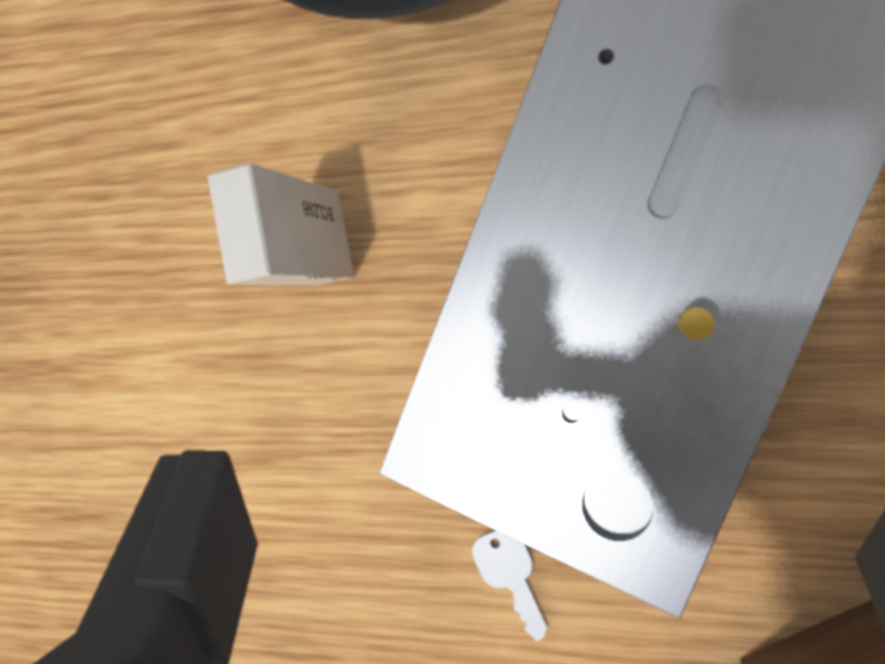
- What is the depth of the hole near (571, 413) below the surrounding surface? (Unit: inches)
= 0.2
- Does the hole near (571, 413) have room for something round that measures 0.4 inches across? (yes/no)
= no
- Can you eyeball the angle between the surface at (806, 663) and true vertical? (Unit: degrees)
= 0
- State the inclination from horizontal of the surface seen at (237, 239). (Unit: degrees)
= 0
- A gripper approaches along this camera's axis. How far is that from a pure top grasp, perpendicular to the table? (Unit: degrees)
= 16
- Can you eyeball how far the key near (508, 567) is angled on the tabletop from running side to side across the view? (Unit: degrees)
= 64
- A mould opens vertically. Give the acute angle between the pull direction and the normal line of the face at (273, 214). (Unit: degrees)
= 90
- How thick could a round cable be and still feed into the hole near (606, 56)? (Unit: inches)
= 0.2
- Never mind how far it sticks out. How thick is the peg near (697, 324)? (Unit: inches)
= 0.4
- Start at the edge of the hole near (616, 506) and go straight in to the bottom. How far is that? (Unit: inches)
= 0.2
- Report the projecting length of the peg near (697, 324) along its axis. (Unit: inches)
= 0.5
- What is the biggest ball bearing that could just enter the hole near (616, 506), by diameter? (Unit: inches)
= 0.9
